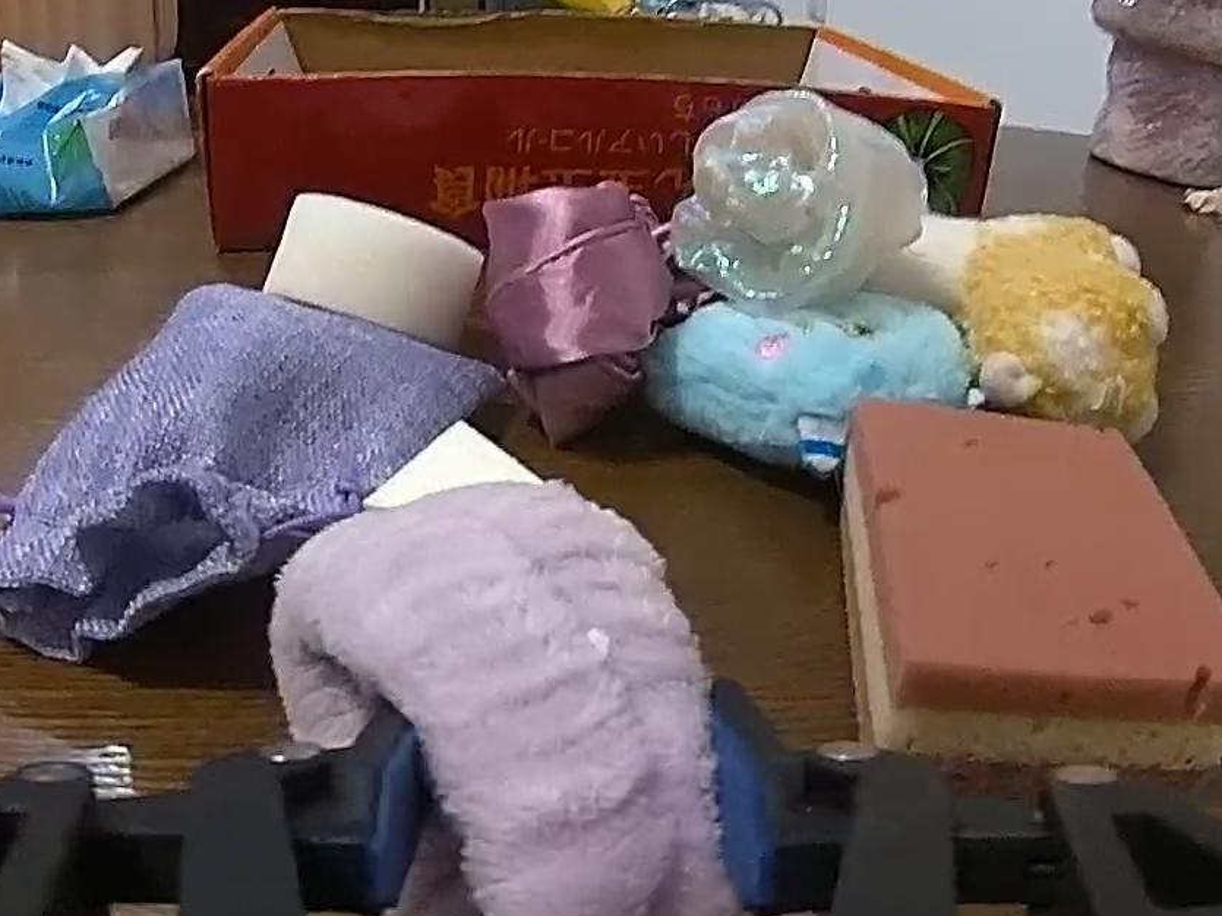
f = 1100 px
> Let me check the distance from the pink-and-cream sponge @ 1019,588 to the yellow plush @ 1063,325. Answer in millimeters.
108mm
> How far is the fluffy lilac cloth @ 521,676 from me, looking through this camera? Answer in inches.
5.1in
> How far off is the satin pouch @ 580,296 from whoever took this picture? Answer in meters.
0.278m
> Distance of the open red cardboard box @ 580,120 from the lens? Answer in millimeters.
411mm
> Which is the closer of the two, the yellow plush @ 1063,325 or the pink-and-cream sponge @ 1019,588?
The pink-and-cream sponge
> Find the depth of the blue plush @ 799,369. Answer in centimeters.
26.8cm
